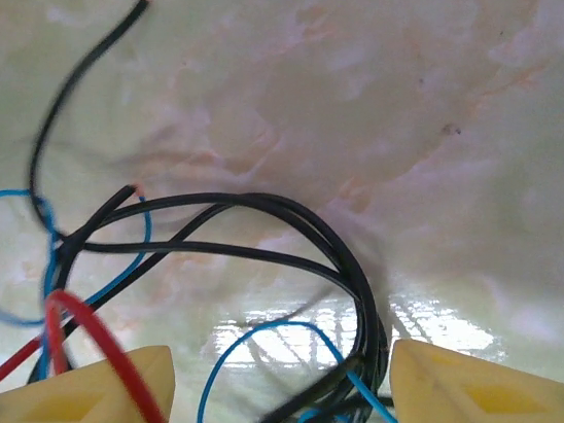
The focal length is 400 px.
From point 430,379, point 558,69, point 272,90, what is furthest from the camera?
point 272,90

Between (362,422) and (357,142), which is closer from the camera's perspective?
(357,142)

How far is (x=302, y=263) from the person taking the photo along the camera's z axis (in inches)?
4.92

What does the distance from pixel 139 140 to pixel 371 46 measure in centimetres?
8.1

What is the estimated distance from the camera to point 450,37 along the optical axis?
0.099 metres

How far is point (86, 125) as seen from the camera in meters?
0.143

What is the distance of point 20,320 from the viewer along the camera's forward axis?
0.600ft

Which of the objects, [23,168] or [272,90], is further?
[23,168]

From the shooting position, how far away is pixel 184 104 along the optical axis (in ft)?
0.418

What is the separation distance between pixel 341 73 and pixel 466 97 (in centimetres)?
3.3

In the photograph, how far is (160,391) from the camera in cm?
8.3

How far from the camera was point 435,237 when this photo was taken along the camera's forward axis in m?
0.112

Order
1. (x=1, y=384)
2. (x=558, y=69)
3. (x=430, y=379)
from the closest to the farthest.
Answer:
1. (x=430, y=379)
2. (x=558, y=69)
3. (x=1, y=384)

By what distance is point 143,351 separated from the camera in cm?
8.6

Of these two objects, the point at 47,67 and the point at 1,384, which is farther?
the point at 1,384

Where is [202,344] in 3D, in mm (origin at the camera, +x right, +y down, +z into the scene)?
(-30, 49, 149)

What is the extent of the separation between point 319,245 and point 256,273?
0.025 metres

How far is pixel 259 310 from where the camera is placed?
137 millimetres

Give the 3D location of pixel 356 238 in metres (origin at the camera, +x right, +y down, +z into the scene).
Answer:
(0.022, 0.008, 0.120)

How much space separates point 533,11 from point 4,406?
133 mm

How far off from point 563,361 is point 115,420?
4.41 inches

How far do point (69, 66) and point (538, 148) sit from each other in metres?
0.149

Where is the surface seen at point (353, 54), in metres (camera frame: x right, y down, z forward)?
(0.019, -0.042, 0.107)
